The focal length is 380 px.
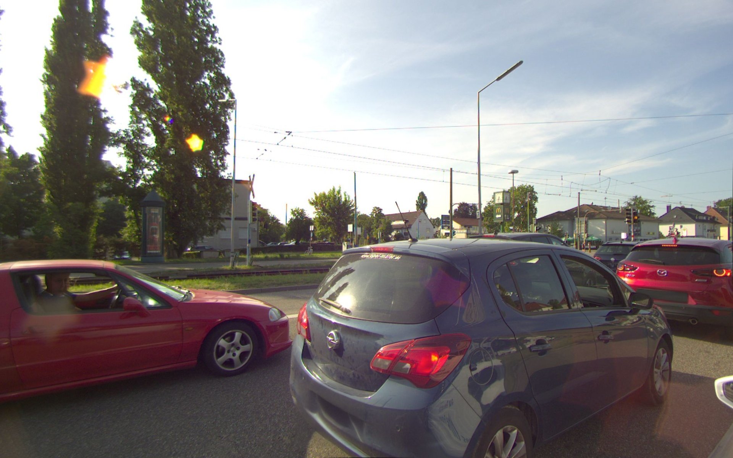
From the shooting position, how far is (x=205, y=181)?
38285mm

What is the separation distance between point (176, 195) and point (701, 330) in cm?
3577

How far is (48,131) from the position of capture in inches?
1329

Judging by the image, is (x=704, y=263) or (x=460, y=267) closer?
(x=460, y=267)

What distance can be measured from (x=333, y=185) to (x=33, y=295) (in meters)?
59.3

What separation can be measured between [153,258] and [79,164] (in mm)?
14521

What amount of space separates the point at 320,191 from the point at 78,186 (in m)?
33.4

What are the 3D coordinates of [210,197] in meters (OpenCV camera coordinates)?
(-15.23, -3.12, 36.06)

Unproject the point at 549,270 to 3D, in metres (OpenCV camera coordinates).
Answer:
(1.28, 0.26, 2.67)

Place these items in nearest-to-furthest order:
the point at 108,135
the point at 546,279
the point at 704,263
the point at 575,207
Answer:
the point at 546,279 < the point at 704,263 < the point at 108,135 < the point at 575,207

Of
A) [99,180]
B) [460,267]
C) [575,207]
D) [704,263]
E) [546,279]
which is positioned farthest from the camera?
[575,207]

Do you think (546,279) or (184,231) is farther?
(184,231)

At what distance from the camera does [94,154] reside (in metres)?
35.2

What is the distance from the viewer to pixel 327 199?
59.6 m

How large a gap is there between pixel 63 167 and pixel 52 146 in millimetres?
1898

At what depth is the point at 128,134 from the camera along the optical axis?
106ft

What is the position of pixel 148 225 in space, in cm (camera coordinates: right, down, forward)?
(-1616, -46, 2747)

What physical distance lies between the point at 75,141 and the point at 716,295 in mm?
42762

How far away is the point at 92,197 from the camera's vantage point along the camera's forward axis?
3521 cm

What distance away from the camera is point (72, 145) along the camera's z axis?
3372 centimetres

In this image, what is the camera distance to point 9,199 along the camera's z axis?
48.2 meters

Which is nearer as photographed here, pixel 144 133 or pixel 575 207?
pixel 144 133

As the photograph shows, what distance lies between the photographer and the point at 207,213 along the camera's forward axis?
127ft
